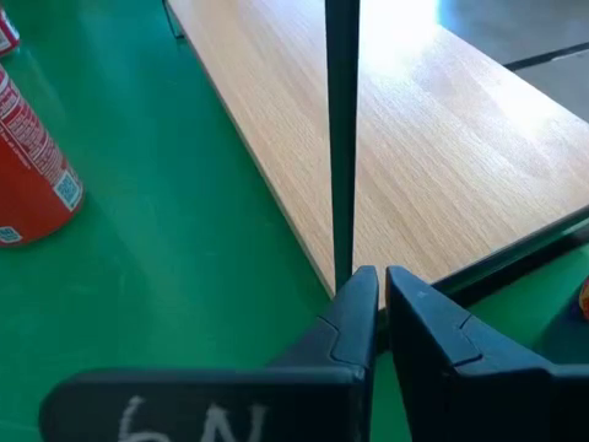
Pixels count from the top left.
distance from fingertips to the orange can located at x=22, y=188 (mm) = 223
